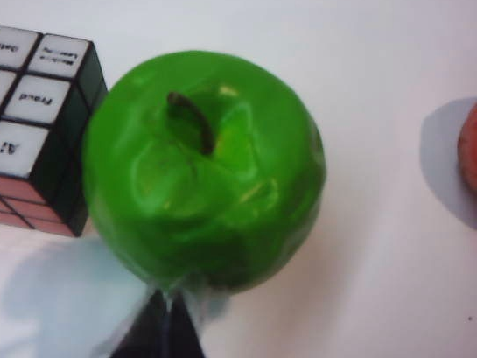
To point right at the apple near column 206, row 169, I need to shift 0.9cm right and 2.3cm up.
